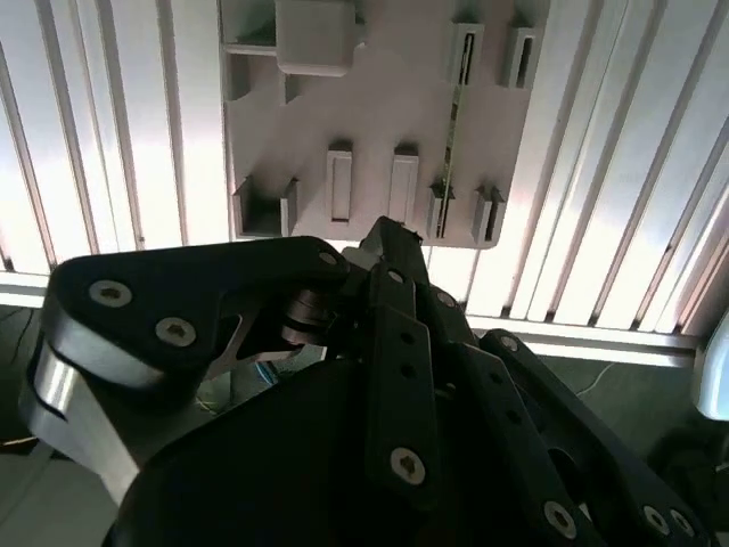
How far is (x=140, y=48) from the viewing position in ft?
0.995

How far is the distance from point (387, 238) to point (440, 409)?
0.078 meters

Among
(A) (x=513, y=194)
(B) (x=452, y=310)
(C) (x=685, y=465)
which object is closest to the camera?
(B) (x=452, y=310)

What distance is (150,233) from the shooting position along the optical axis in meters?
0.371

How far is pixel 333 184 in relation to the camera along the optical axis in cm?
33.0

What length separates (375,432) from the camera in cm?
6.8

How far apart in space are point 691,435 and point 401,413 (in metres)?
2.038

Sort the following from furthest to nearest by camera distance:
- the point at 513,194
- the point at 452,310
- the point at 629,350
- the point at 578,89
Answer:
the point at 629,350 > the point at 513,194 > the point at 578,89 > the point at 452,310

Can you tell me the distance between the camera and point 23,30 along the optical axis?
11.77 inches

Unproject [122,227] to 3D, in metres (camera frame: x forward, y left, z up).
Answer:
(0.369, 0.198, 0.035)

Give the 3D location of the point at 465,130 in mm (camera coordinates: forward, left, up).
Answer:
(318, -72, 98)

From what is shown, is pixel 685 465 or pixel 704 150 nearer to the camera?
pixel 704 150

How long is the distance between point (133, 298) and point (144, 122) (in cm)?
30.1

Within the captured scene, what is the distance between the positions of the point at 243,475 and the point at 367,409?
2.2 cm

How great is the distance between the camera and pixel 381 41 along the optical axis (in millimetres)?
293

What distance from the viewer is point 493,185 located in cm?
33.6

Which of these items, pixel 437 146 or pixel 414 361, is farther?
pixel 437 146

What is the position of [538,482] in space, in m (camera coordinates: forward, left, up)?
(0.072, -0.028, -0.034)

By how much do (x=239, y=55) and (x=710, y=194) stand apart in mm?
359

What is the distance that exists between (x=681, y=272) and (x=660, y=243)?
0.128 ft

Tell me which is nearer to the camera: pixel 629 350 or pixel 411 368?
pixel 411 368

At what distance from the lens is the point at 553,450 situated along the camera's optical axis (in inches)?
3.92

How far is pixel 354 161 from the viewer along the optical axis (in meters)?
0.330
